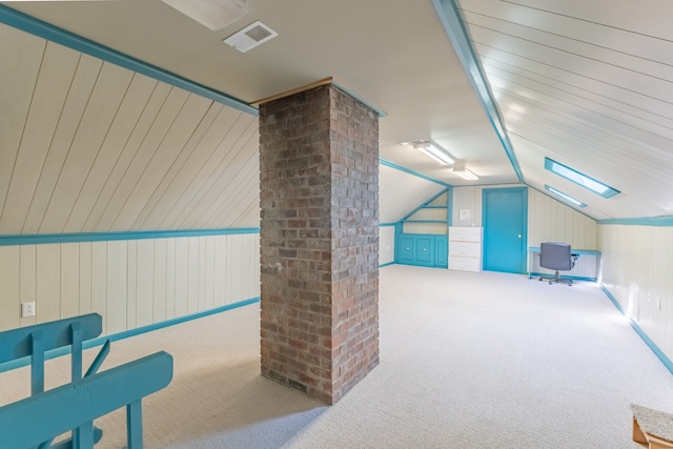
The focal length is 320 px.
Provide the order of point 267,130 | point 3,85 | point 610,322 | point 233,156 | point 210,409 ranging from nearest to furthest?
point 3,85 < point 210,409 < point 267,130 < point 233,156 < point 610,322

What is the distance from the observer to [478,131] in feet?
10.5

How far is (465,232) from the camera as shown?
755cm

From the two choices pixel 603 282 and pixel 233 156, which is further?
pixel 603 282

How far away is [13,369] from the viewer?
2.58m

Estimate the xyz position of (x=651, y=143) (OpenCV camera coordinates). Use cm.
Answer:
(165, -42, 166)

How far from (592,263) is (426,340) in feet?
17.4

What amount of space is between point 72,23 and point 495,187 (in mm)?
7854

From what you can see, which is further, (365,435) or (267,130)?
(267,130)

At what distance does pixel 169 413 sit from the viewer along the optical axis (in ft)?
6.73

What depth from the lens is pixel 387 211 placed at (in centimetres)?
741

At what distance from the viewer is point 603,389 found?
7.72 feet

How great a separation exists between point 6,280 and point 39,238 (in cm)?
40

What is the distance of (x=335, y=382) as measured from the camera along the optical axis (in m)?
2.18

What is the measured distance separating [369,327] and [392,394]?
51 centimetres

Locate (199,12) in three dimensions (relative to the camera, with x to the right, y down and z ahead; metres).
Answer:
(-0.57, -0.89, 1.32)

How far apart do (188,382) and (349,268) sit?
1532 millimetres

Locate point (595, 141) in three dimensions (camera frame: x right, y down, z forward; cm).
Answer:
(176, -56, 214)

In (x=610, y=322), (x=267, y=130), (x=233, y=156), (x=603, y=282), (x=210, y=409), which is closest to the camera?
(x=210, y=409)

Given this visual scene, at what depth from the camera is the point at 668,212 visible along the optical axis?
2.63m

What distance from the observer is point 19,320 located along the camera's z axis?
2707 millimetres

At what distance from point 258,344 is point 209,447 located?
4.68ft

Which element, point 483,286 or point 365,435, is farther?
point 483,286
